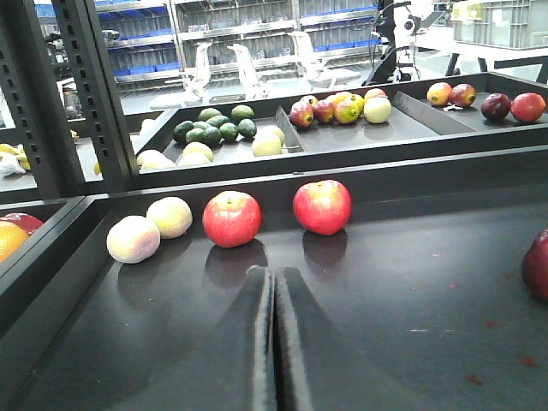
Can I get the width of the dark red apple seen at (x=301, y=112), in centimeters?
Approximately 7.6 centimeters.
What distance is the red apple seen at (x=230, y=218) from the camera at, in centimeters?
Approximately 68.4 centimeters.
